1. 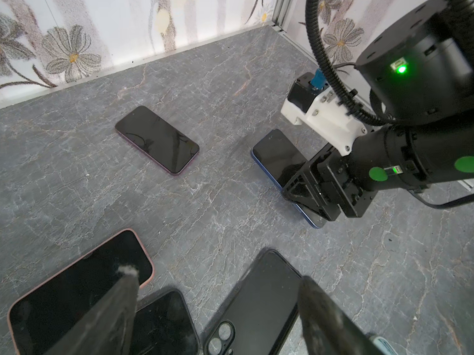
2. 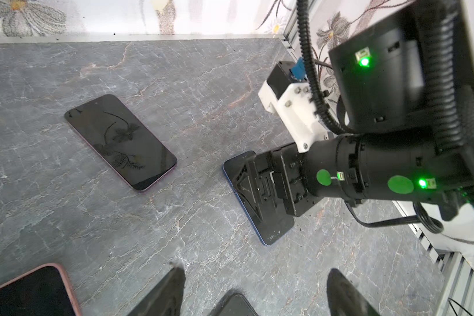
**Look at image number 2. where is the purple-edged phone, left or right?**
Left

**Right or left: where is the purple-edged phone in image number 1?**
Left

